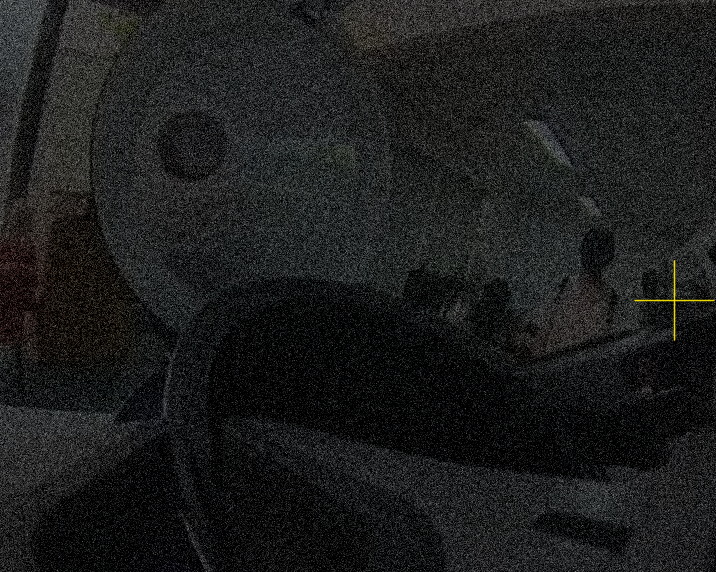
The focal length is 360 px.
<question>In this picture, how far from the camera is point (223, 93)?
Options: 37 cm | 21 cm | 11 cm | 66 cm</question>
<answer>21 cm</answer>
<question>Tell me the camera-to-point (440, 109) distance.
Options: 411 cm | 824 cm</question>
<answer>411 cm</answer>
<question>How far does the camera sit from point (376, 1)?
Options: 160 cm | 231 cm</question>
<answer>231 cm</answer>
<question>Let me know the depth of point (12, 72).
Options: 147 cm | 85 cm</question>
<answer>147 cm</answer>
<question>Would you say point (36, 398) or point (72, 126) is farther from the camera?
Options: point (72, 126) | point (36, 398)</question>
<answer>point (72, 126)</answer>
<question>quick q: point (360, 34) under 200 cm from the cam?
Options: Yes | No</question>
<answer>No</answer>
